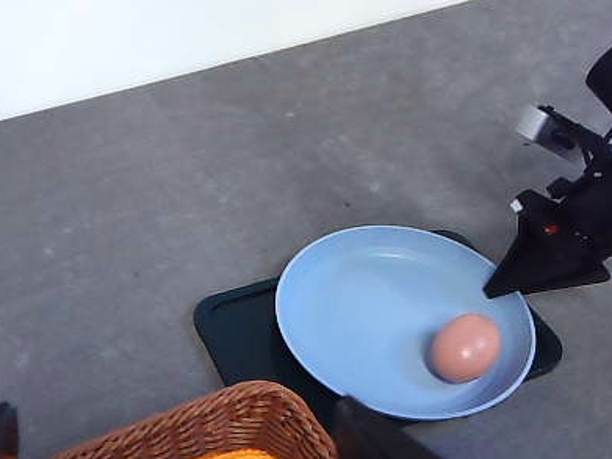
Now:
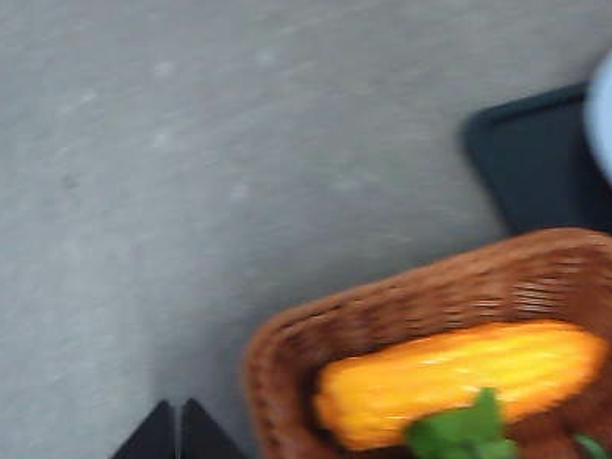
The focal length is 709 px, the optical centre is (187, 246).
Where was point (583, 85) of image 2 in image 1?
[276, 279]
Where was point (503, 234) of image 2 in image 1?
[219, 386]
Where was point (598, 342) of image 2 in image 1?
out of view
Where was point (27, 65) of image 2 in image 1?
out of view
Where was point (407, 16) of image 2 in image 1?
[157, 224]
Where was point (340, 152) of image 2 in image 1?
[106, 328]
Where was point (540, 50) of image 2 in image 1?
[249, 253]
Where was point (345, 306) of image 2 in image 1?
[102, 447]
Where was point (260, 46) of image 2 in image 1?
[43, 242]
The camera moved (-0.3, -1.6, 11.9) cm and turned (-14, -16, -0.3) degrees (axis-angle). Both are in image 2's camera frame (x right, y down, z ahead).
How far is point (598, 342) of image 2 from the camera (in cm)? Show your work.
Match in image 1: out of view, so can't triangulate
Depth ≈ 34.9 cm
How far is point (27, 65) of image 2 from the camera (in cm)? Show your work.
Match in image 1: out of view, so can't triangulate
Depth ≈ 62.2 cm
